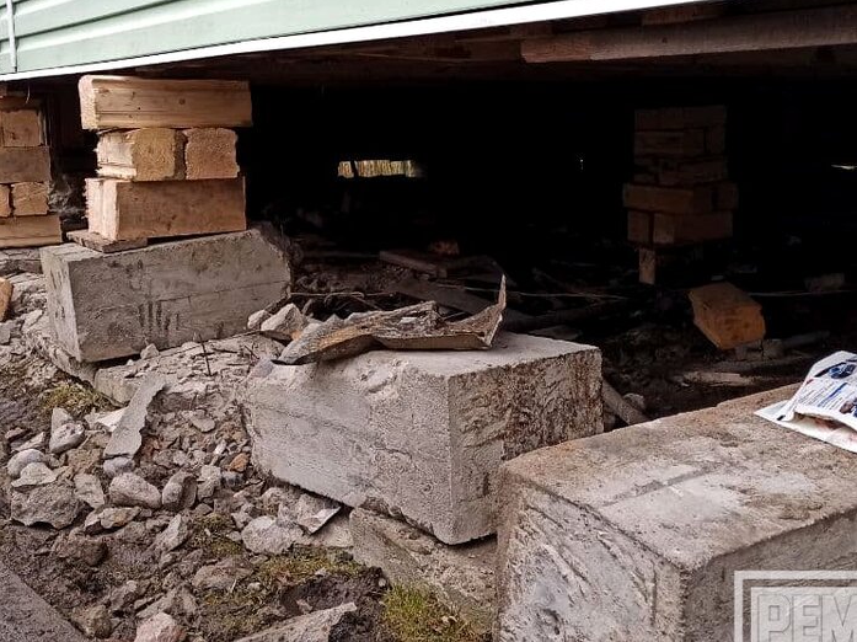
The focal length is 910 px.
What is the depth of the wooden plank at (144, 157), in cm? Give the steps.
Edge pixels: (95, 154), (183, 154)
True span ≈ 38.6 cm
Span in pixels = 183 − 95 = 88 px
Depth = focal length × true span / span in pixels = 910 × 38.6 / 88 = 399.2 cm
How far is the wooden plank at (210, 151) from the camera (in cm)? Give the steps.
Edge pixels: (182, 154), (238, 154)
True span ≈ 25.2 cm
Span in pixels = 238 − 182 = 56 px
Depth = focal length × true span / span in pixels = 910 × 25.2 / 56 = 409.5 cm
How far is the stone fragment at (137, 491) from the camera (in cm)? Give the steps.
Edge pixels: (106, 490), (161, 497)
True span ≈ 18.6 cm
Span in pixels = √((161 − 106)² + (497 − 490)²) = 55 px
Depth = focal length × true span / span in pixels = 910 × 18.6 / 55 = 307.7 cm
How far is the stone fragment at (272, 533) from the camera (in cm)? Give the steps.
Edge pixels: (240, 536), (304, 536)
True span ≈ 19.5 cm
Span in pixels = 304 − 240 = 64 px
Depth = focal length × true span / span in pixels = 910 × 19.5 / 64 = 277.3 cm
